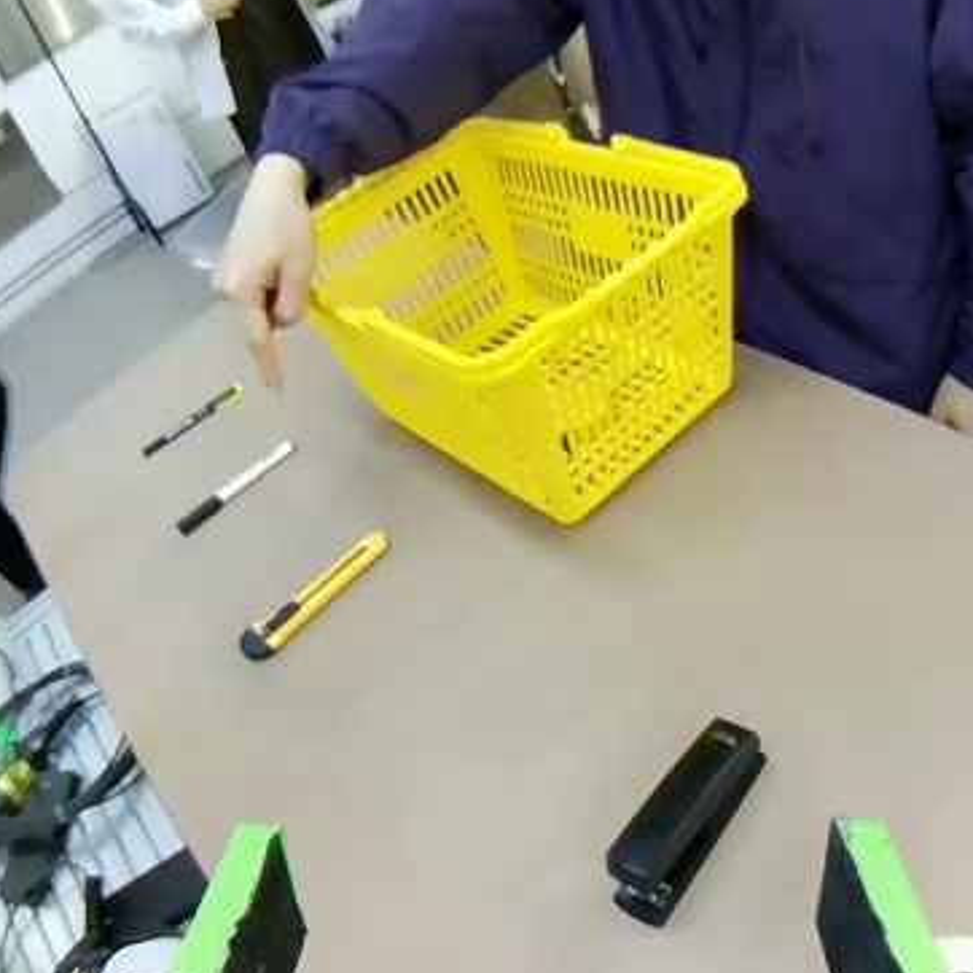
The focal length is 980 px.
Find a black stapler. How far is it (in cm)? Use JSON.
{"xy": [657, 858], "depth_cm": 48.7}
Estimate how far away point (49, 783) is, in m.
0.90
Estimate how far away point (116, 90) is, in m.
3.72
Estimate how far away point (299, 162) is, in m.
0.66
